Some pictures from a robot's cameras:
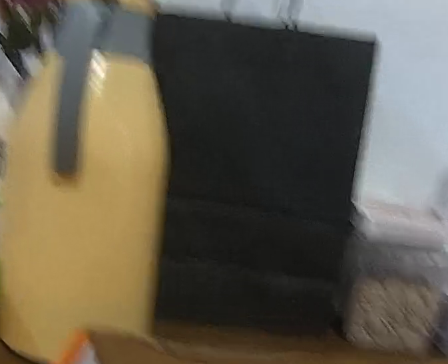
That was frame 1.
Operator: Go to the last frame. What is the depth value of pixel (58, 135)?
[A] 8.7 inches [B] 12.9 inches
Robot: [B] 12.9 inches
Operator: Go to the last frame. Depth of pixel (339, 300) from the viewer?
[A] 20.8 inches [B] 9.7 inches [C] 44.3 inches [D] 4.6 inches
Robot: [A] 20.8 inches
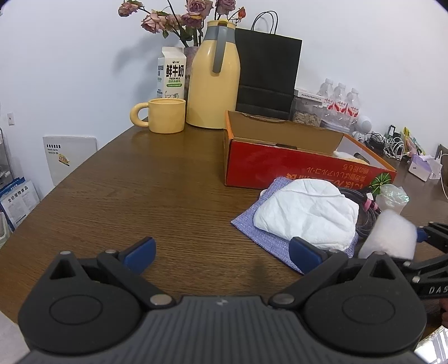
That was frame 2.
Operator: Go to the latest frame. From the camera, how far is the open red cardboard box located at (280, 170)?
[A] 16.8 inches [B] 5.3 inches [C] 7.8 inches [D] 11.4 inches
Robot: [D] 11.4 inches
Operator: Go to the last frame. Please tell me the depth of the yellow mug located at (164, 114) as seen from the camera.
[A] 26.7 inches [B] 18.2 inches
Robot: [B] 18.2 inches
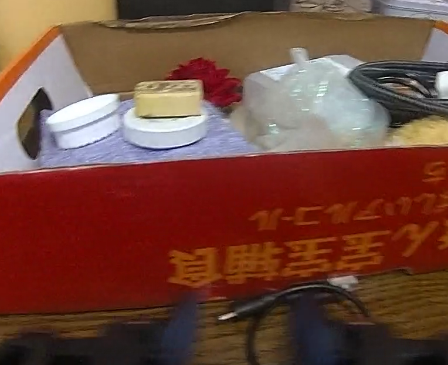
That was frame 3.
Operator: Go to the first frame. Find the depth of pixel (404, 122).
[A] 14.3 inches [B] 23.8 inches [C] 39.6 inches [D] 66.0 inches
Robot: [B] 23.8 inches
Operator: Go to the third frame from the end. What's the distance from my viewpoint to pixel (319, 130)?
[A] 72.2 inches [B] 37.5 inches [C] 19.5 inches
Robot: [C] 19.5 inches
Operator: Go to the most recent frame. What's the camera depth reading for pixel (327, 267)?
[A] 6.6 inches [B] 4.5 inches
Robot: [A] 6.6 inches
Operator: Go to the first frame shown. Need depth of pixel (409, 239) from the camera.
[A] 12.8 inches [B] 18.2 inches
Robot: [B] 18.2 inches
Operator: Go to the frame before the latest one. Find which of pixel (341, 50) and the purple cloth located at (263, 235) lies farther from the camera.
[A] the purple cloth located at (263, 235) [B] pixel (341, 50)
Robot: [B] pixel (341, 50)
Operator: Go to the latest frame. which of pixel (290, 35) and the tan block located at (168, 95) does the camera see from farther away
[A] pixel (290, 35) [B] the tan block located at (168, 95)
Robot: [A] pixel (290, 35)
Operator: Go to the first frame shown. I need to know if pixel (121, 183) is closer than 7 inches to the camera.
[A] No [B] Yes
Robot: [A] No
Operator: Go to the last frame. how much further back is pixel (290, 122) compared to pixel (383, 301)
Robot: 1.1 inches.
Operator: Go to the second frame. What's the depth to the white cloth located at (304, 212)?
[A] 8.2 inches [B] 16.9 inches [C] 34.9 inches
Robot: [A] 8.2 inches
